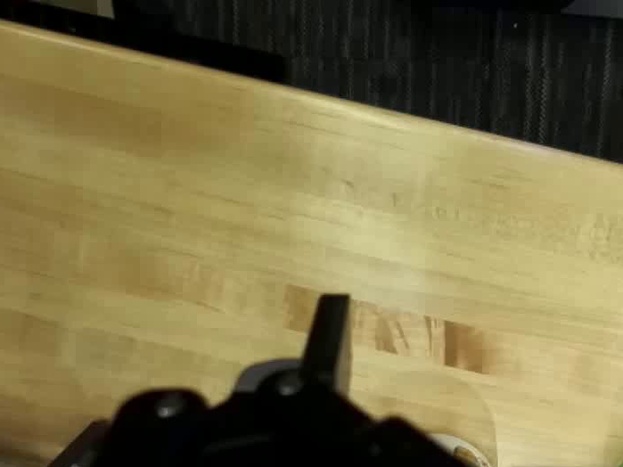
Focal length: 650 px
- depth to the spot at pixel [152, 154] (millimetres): 394
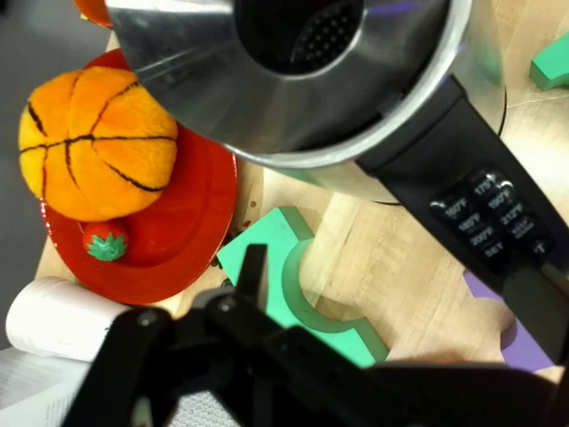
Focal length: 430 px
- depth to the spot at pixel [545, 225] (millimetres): 150
